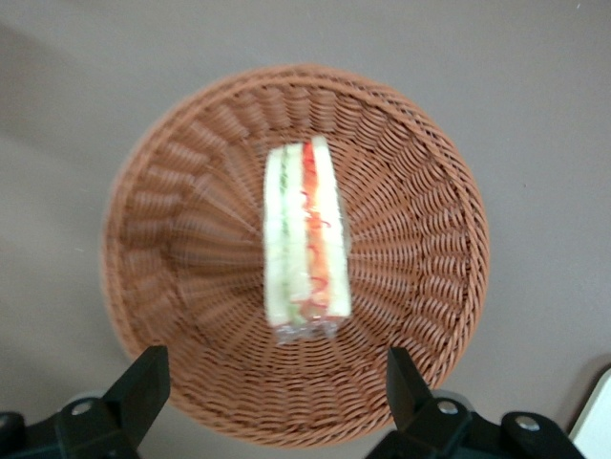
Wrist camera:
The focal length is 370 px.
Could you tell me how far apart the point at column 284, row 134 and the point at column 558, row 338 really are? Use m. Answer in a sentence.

The direct distance between the point at column 284, row 134 and the point at column 558, row 338 works out to 0.320 m.

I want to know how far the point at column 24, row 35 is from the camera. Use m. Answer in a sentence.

The z-distance from the camera to the point at column 24, row 35 is 0.309 m.

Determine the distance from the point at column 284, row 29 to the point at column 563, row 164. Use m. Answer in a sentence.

The Euclidean distance from the point at column 284, row 29 to the point at column 563, row 164 measures 0.278 m.

